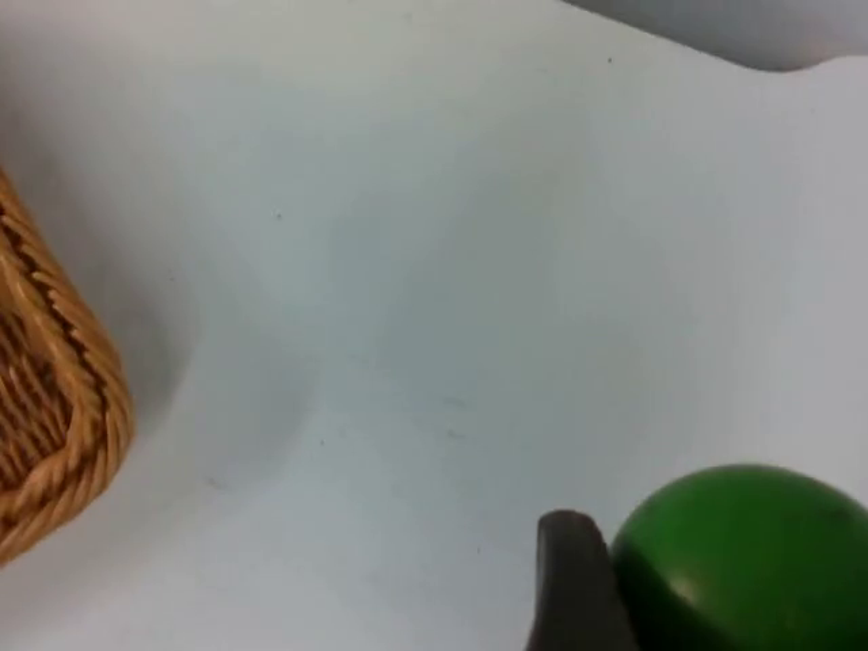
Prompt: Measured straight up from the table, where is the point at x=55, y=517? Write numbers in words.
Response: Sixty-six millimetres.

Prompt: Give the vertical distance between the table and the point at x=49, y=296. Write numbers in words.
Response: Sixty-seven millimetres.

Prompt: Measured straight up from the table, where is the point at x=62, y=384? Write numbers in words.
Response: Sixty-five millimetres.

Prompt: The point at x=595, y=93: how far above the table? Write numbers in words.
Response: Zero millimetres.

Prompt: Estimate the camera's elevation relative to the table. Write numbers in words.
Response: Three hundred thirty millimetres.

